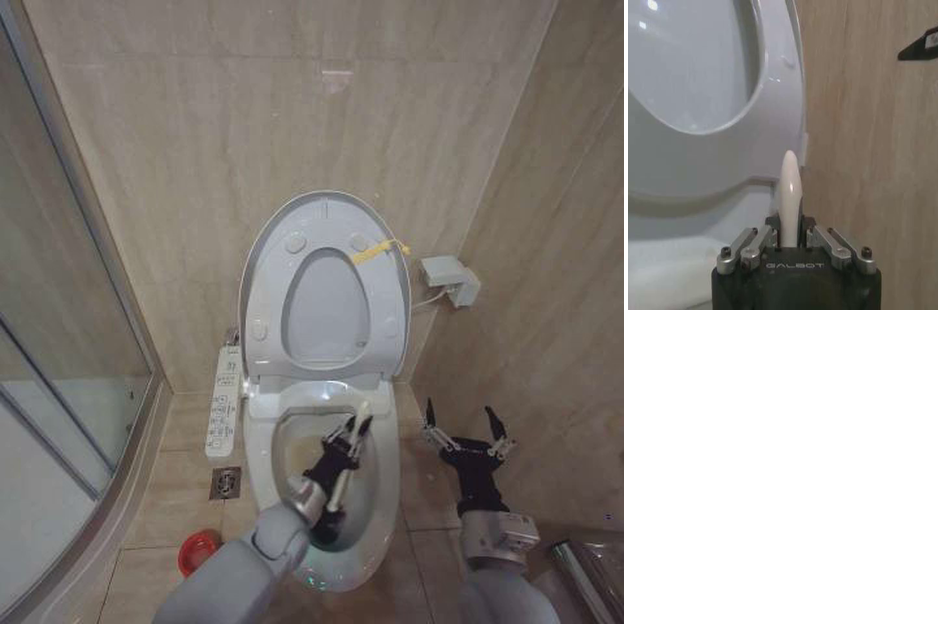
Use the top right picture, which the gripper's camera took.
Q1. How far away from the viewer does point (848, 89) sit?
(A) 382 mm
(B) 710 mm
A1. (B)

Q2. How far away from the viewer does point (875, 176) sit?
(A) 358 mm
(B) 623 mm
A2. (B)

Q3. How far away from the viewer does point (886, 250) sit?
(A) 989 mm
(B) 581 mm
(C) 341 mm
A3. (B)

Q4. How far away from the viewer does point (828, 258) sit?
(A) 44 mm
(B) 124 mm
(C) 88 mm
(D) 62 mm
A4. (B)

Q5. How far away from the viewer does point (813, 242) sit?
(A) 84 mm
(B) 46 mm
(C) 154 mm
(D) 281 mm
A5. (C)

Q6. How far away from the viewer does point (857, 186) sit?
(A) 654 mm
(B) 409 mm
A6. (A)

